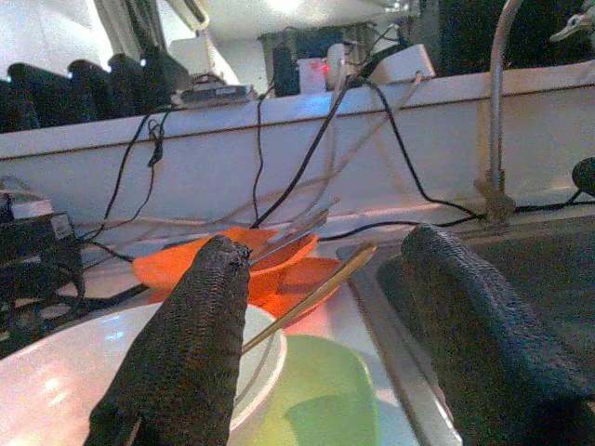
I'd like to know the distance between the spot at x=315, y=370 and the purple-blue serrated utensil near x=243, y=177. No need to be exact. I can't tell, because I don't see any purple-blue serrated utensil.
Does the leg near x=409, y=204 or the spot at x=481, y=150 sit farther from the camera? No leg in view, so I can't say.
